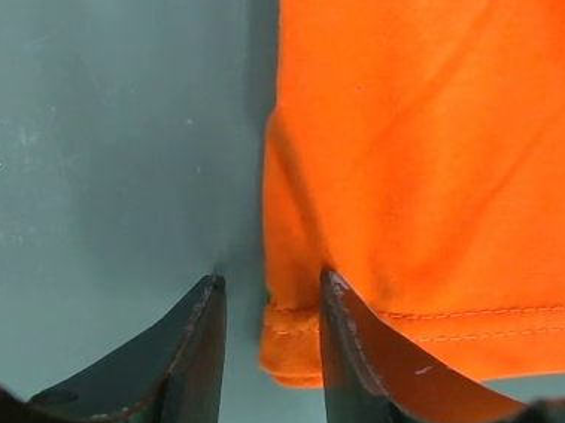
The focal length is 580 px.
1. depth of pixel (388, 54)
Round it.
0.14 m
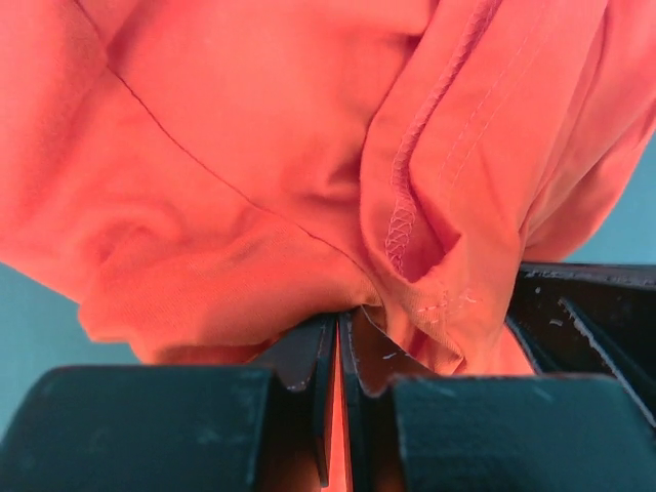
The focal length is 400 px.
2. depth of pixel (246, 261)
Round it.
0.12 m
